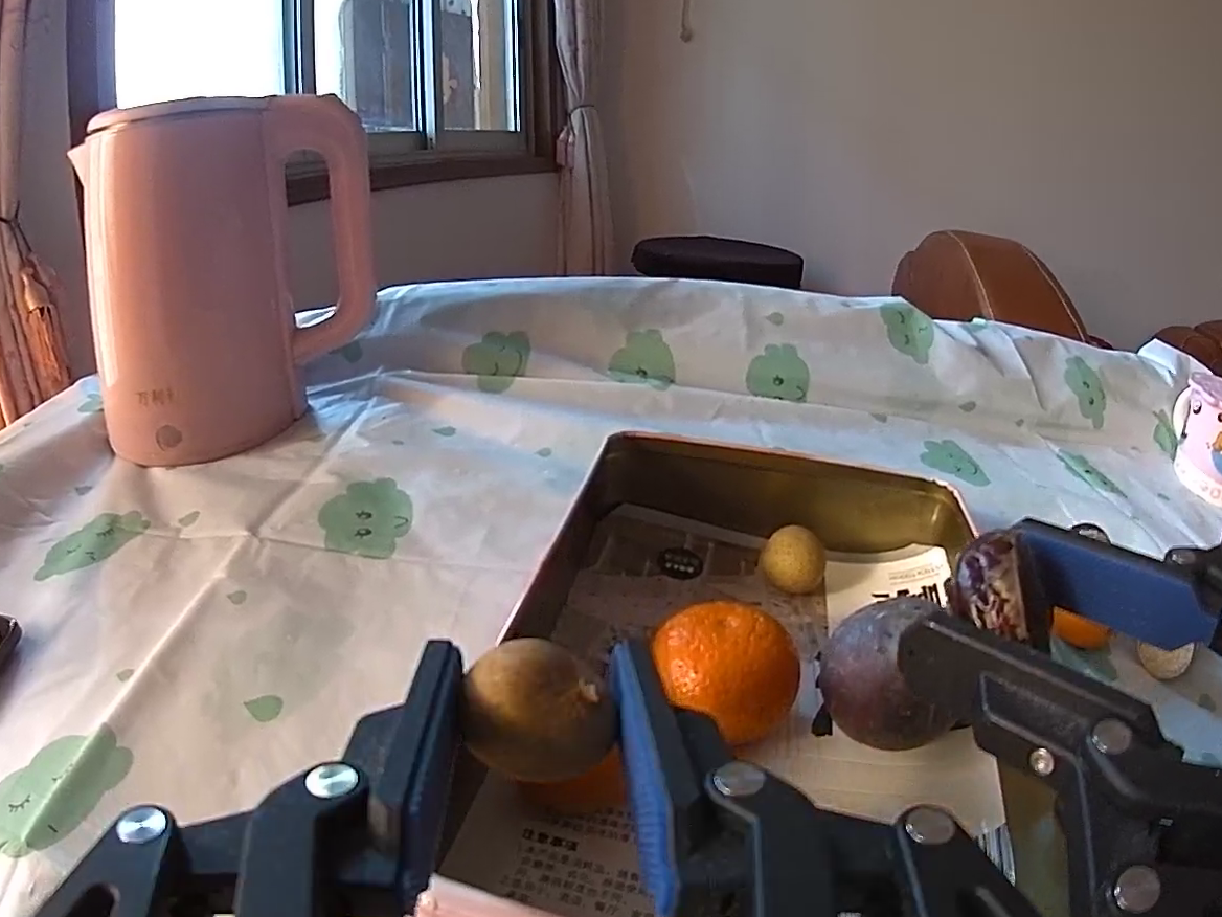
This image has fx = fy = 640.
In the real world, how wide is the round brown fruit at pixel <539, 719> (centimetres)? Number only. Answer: 2.7
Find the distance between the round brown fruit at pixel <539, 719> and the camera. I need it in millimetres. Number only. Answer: 100
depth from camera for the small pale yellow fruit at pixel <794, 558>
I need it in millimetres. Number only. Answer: 224
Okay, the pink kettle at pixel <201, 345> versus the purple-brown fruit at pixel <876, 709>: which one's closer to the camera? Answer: purple-brown fruit
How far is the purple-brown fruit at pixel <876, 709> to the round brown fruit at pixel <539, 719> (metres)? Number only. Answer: 0.107
